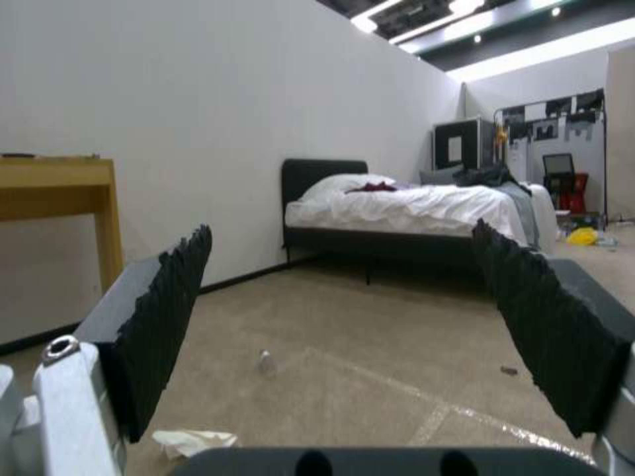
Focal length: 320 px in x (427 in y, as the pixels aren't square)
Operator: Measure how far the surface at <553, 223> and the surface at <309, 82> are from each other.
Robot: 2.52 m.
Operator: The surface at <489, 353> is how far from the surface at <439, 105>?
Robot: 5.15 m.
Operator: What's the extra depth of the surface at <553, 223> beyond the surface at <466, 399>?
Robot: 1.59 m.
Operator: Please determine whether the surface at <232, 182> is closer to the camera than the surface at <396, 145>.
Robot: Yes.
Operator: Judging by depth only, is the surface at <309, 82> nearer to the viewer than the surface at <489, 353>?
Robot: No.
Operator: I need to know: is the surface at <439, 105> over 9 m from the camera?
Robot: No.
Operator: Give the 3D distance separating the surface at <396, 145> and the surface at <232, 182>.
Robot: 2.81 m.
